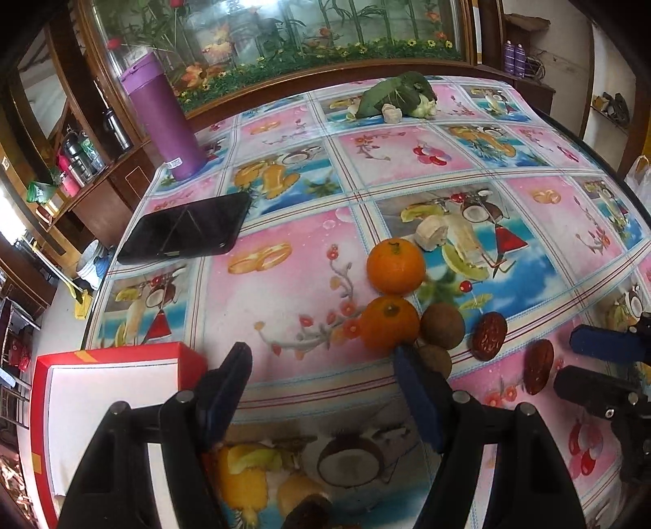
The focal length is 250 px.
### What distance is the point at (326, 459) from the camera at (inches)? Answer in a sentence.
Seen from the camera, the point at (326, 459) lies at a depth of 4.1 in.

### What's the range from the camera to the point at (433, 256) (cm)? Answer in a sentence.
The point at (433, 256) has a depth from the camera of 16.0 cm.

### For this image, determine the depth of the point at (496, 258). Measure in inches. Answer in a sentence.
The camera sees the point at (496, 258) at a depth of 5.8 in.

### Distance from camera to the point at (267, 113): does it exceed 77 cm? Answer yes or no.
No

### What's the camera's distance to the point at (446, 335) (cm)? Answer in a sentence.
Looking through the camera, the point at (446, 335) is about 11.2 cm away.

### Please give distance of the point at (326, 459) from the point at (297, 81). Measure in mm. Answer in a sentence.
A straight line from the point at (326, 459) to the point at (297, 81) would be 1209 mm long.

